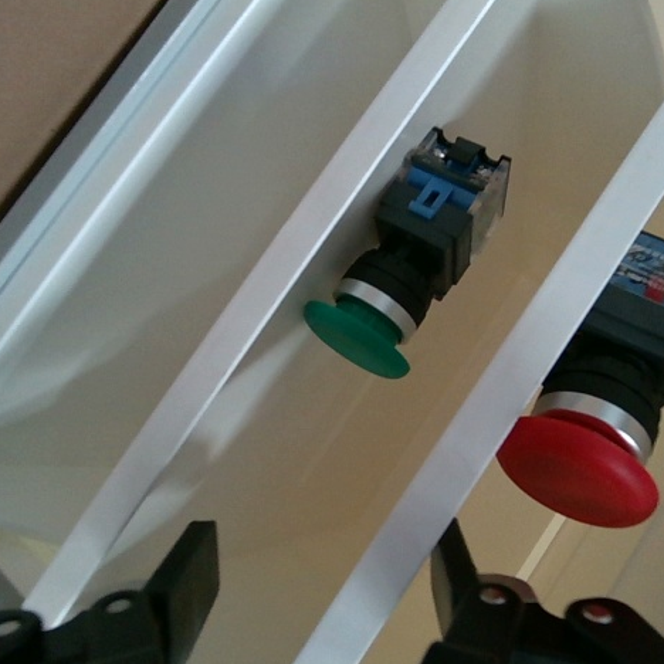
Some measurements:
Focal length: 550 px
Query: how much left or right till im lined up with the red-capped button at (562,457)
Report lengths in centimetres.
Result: Right 5.6 centimetres.
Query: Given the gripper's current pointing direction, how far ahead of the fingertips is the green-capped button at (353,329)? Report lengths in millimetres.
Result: About 6 millimetres.
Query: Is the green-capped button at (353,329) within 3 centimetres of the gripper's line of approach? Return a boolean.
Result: False
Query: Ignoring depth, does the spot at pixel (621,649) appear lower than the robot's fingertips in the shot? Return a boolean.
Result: True.
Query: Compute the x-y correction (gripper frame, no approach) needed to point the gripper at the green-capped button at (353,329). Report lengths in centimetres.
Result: Right 0.8 centimetres / up 6.4 centimetres.
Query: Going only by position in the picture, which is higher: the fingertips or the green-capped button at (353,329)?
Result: The green-capped button at (353,329).
